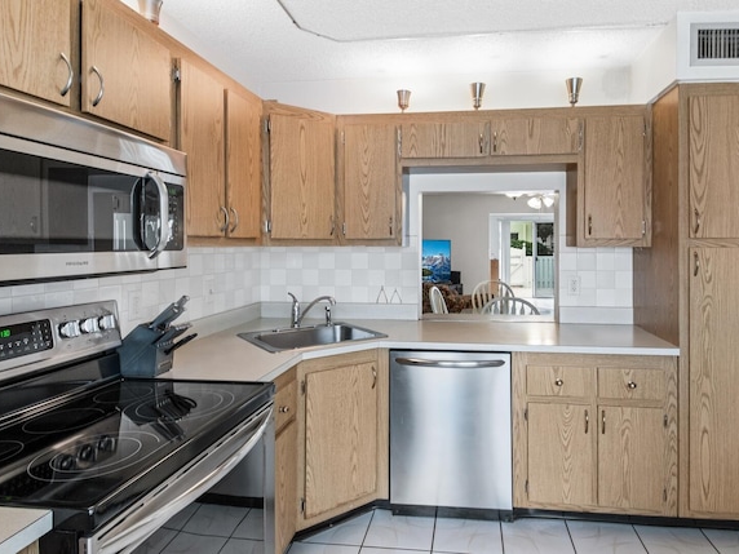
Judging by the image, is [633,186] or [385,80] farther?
[385,80]

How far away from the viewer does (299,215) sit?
299 centimetres

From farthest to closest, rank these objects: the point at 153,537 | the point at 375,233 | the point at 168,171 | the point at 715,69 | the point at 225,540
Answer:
the point at 375,233
the point at 715,69
the point at 168,171
the point at 225,540
the point at 153,537

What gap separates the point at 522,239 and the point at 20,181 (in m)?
2.67

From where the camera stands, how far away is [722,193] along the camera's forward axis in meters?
2.45

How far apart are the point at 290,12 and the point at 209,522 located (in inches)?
80.3

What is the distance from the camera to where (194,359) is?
2.24 metres

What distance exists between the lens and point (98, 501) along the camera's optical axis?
0.98m

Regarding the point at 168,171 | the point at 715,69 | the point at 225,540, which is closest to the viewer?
the point at 225,540

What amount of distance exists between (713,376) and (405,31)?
82.9 inches

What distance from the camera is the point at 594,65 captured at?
3.09 metres

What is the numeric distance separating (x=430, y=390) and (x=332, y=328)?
742mm

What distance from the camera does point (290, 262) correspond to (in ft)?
11.4

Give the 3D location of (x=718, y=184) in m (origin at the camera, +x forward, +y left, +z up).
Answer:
(2.45, -1.55, 0.41)

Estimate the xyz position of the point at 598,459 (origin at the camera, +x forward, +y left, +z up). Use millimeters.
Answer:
(2552, -1057, -839)

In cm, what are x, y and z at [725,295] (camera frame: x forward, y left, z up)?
(246, -158, -8)

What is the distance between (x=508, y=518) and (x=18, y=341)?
7.19ft

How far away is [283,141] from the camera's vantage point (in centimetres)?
297

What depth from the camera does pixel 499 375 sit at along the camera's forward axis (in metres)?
2.61

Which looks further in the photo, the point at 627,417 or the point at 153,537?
the point at 627,417

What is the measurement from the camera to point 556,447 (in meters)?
2.59

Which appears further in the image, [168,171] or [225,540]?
[168,171]

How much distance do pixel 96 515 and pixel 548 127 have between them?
8.71 ft
